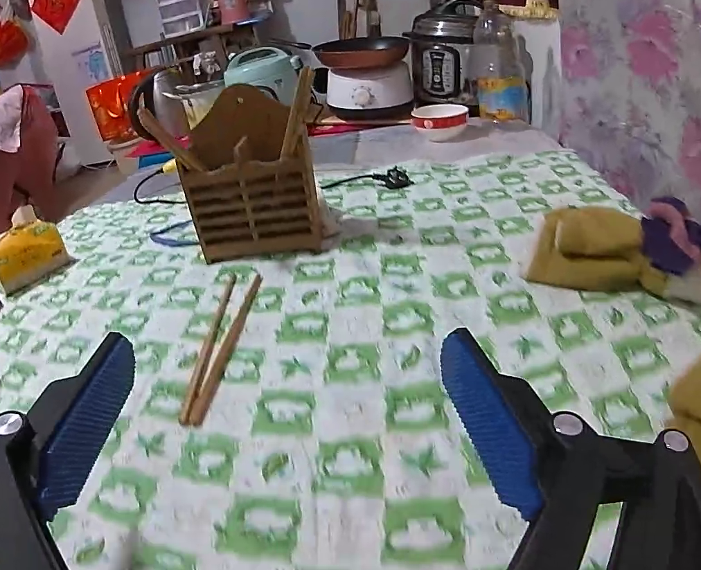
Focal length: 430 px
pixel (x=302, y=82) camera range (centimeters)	36.7
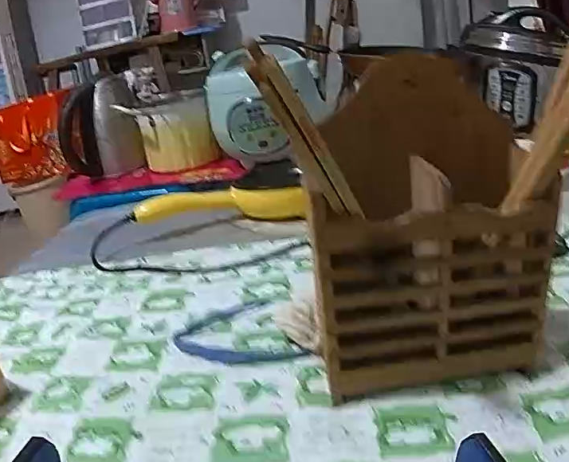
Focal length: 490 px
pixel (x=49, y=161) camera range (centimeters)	180.5
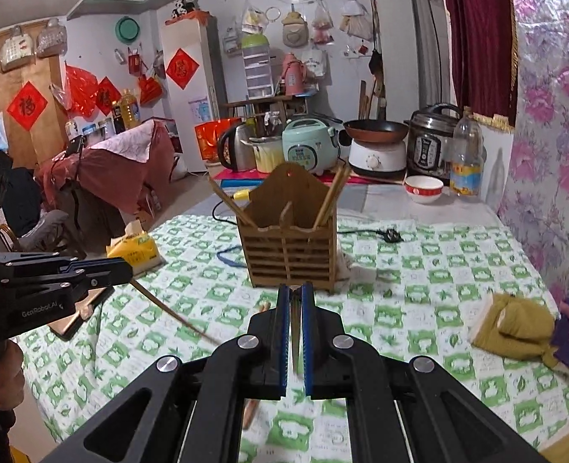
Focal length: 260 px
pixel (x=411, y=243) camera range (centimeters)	49.5
